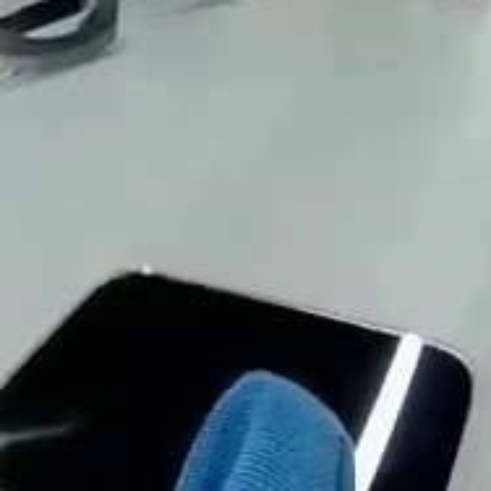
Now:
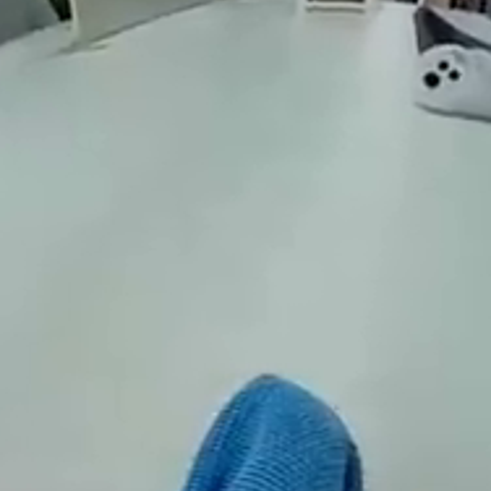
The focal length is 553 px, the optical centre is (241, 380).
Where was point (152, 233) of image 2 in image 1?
[330, 138]
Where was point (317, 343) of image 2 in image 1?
[466, 215]
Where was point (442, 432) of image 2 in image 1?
out of view
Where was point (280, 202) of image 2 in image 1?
[429, 130]
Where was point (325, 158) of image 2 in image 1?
[460, 105]
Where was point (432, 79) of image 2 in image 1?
out of view
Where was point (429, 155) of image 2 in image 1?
out of view
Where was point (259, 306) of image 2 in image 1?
[422, 190]
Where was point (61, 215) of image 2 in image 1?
[248, 121]
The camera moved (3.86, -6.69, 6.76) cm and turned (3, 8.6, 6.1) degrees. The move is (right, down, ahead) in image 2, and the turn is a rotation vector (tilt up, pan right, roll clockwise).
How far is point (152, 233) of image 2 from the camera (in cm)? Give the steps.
Match in image 1: (330, 138)
Lens distortion: too large to triangulate
Estimated depth: about 28.3 cm
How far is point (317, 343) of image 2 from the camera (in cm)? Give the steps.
Match in image 1: (466, 215)
Lens distortion: too large to triangulate
Estimated depth: about 21.3 cm
